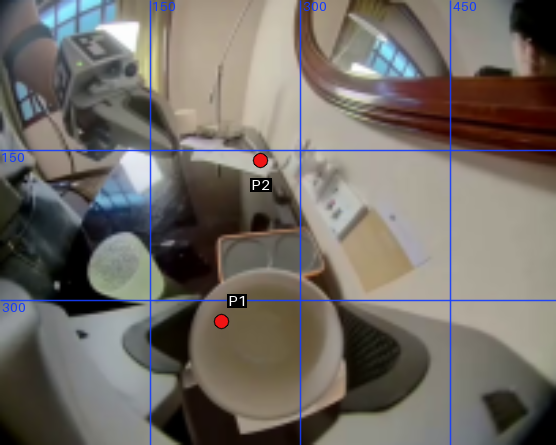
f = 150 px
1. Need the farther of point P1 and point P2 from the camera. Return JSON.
{"estimate": "point P2"}
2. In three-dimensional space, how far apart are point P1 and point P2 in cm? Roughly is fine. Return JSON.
{"estimate_cm": 49}
